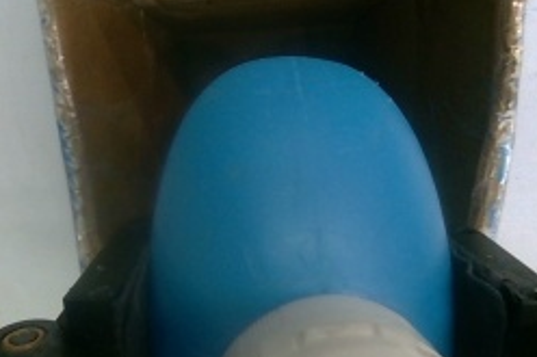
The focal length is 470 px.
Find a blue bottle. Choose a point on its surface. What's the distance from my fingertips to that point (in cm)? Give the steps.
Where the fingertips would meet: pixel (287, 248), depth ~ 11.4 cm
Blue bottle: pixel (299, 210), depth ~ 7.5 cm
Forward = object depth - fingertip depth = 7.5 - 11.4 = -3.9 cm
Right of the fingertips ~ -0.1 cm
Down from the fingertips ~ -0.8 cm
Straight-line distance = sqrt(forward**2 + right**2 + down**2) = sqrt((-3.9)**2 + (-0.1)**2 + (-0.8)**2) = 4.0 cm
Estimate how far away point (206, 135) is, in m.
0.085
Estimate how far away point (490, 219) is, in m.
0.107
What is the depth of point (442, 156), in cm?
11.9
